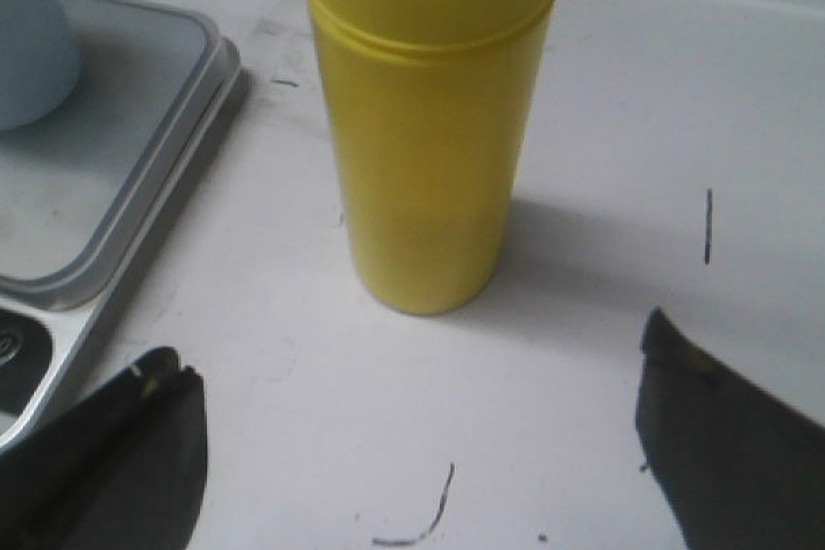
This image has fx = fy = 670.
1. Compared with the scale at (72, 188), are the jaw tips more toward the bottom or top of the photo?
bottom
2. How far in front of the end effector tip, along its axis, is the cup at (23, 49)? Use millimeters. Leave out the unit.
155
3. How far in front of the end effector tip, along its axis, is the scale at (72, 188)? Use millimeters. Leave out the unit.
150
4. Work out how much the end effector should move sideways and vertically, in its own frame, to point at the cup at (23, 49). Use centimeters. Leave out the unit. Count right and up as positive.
[-14.4, 3.8]
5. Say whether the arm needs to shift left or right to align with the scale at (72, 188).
left
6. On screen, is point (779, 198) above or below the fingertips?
above
